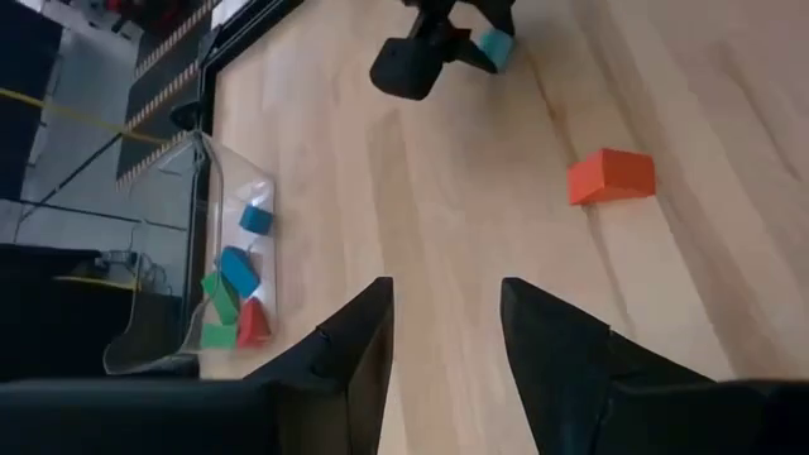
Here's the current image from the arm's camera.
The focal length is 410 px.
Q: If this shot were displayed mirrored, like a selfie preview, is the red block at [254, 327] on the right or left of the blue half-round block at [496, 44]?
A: Right.
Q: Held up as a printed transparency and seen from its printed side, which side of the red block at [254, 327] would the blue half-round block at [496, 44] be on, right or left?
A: Right.
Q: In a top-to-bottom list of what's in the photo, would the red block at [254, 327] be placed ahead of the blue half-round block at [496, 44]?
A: No.
